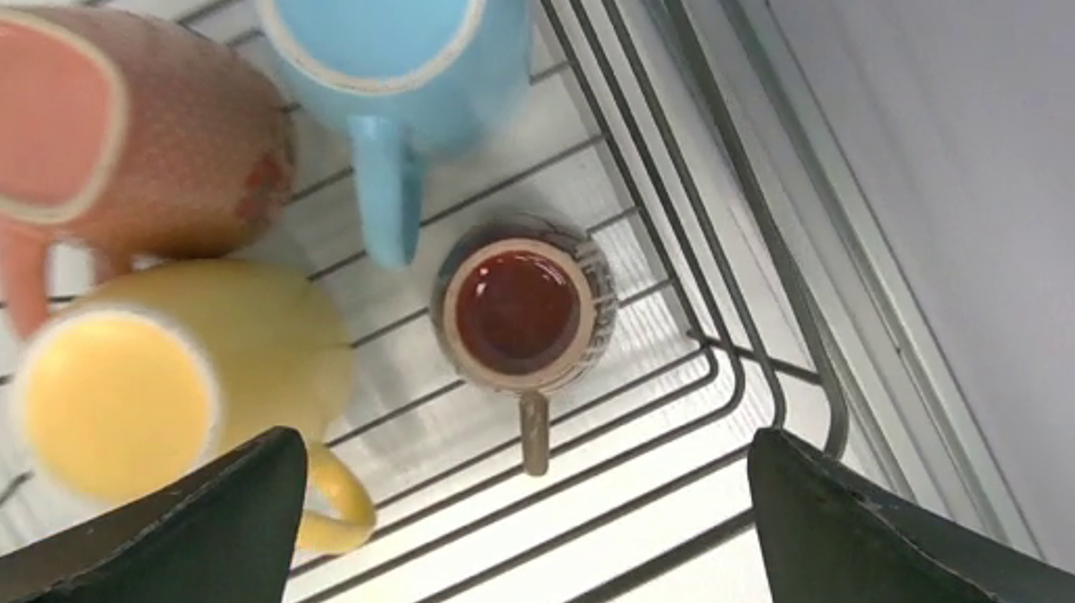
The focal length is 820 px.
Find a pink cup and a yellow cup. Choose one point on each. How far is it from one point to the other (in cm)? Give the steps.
Pink cup: pixel (88, 117), depth ≈ 20.2 cm
Yellow cup: pixel (161, 389), depth ≈ 20.9 cm
Difference across the image ≈ 7.0 cm
Depth difference = 20.9 − 20.2 = 0.7 cm
Total distance = √(difference across the image² + depth difference²) = √(7.0² + 0.7²) = 7.0 cm
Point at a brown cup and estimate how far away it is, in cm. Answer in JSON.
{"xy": [522, 309], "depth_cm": 22.8}
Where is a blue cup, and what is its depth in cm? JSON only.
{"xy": [391, 3], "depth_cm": 19.9}
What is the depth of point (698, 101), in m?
0.323
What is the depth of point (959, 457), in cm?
34.0
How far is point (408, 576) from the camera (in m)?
0.345
